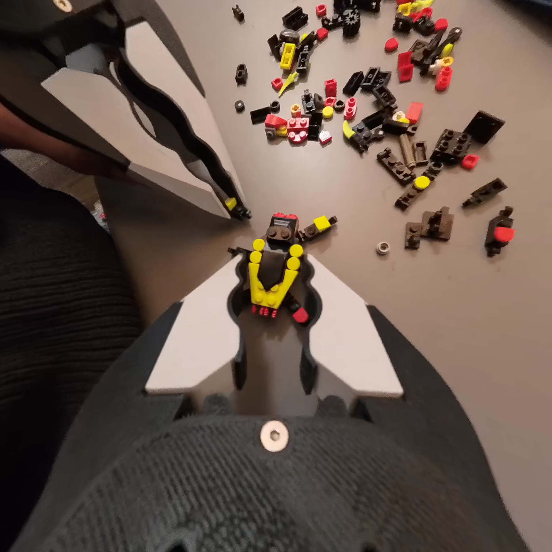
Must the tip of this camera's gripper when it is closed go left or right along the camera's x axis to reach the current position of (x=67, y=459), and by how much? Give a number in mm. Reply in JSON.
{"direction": "left", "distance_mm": 44}

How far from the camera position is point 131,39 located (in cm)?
11.6

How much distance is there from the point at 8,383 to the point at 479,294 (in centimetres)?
25.1

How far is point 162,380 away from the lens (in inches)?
2.54

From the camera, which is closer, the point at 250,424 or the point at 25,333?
the point at 250,424

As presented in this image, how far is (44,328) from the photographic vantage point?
129 mm

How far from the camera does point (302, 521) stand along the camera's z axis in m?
0.039

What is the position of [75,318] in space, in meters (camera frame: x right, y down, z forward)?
(-0.119, 0.025, 0.138)

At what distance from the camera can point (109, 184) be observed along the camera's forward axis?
0.204m

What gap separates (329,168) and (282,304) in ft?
0.339

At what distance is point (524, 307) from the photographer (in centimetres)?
12.8

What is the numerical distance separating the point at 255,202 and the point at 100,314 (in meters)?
0.127

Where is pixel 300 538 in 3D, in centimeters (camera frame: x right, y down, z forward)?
(0.4, 4.3, 3.8)

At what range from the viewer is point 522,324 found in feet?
0.415

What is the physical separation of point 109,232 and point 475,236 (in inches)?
10.43

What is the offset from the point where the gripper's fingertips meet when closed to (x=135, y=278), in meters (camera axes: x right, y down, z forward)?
(-0.110, 0.016, 0.029)

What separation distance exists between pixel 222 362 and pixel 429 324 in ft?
0.411

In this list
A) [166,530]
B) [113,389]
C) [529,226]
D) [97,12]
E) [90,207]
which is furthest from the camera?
[90,207]

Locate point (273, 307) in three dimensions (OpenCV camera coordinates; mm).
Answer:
(-1, 19, 137)

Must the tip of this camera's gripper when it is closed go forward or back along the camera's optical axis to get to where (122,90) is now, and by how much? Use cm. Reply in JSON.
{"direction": "back", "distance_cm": 3.7}

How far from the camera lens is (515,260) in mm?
133

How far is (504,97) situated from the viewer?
0.150m

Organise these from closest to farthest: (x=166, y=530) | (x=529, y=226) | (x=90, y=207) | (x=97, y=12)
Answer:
(x=166, y=530) < (x=97, y=12) < (x=529, y=226) < (x=90, y=207)

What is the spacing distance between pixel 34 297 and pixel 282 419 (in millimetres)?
157

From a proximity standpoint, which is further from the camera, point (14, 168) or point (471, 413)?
point (14, 168)

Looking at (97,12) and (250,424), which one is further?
(97,12)

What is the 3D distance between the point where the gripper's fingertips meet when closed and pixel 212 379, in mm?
99
